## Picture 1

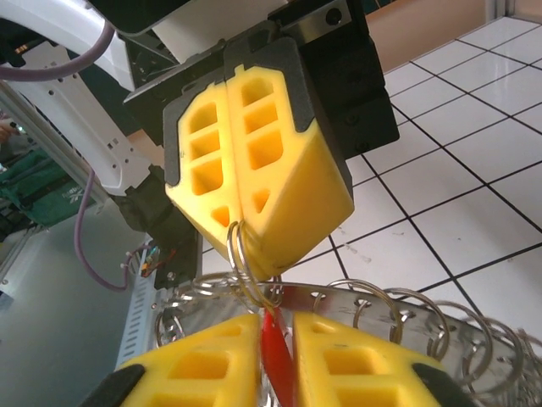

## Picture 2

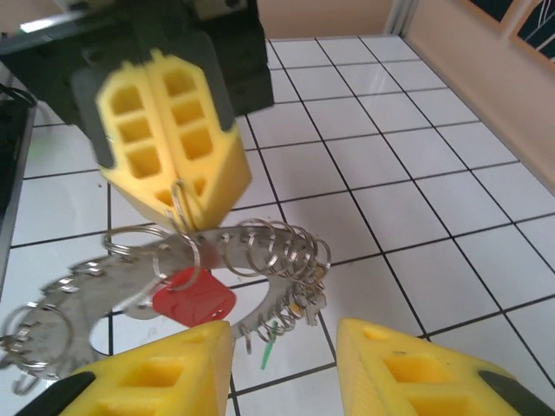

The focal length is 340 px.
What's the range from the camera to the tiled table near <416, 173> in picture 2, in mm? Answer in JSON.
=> {"value_mm": 491}
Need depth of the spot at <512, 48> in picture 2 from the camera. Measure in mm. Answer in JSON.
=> {"value_mm": 562}
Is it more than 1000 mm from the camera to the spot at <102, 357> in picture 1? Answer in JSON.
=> {"value": false}
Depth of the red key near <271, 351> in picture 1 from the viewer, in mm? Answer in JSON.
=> {"value_mm": 83}
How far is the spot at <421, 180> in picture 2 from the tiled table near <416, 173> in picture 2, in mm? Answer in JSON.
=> {"value_mm": 13}
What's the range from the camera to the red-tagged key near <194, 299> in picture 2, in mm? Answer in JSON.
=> {"value_mm": 123}
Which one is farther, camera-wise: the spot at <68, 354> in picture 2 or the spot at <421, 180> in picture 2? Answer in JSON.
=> {"value": "spot at <421, 180> in picture 2"}
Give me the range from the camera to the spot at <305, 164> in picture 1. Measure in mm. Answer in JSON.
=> {"value_mm": 86}
